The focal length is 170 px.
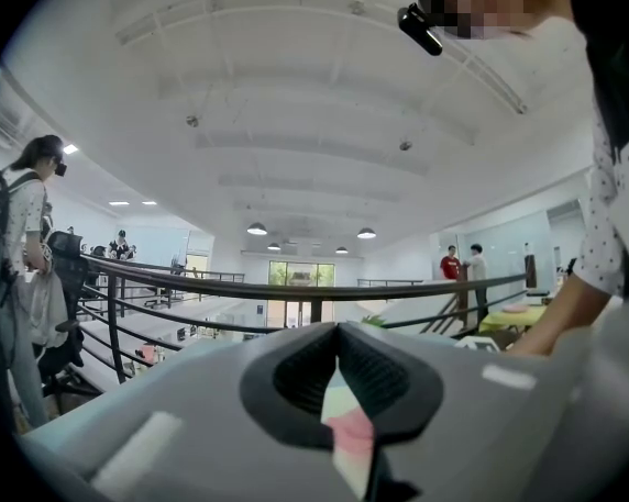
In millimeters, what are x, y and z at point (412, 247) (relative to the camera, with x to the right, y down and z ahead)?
(2957, -73, 4474)

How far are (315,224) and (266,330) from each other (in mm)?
5942

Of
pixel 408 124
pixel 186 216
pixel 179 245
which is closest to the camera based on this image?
pixel 408 124

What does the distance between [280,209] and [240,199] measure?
1.49 metres

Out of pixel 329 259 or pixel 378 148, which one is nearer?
pixel 378 148

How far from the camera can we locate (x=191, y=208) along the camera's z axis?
386.0cm

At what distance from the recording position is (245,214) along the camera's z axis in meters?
6.36

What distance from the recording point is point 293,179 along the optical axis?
458.1 centimetres

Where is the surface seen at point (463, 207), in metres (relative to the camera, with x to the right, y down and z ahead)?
(3.345, -0.966, 2.796)

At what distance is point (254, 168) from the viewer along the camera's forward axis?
13.422 feet

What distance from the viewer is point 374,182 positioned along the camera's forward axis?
4.34 m

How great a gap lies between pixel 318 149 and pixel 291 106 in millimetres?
1158

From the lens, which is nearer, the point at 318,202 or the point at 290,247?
the point at 318,202

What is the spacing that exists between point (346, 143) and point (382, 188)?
2.07 m

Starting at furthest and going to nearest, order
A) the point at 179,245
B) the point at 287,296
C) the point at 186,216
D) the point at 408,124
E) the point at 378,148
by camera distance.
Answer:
the point at 179,245
the point at 186,216
the point at 378,148
the point at 408,124
the point at 287,296

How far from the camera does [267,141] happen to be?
10.331ft

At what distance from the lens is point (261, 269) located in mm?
6529

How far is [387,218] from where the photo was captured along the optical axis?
575.9cm

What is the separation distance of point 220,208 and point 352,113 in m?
4.86

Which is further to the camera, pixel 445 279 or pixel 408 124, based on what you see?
pixel 445 279

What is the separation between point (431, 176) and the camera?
356.7 centimetres

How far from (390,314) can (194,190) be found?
5191 mm

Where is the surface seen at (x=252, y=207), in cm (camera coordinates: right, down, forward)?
(-223.7, -154.6, 567.8)
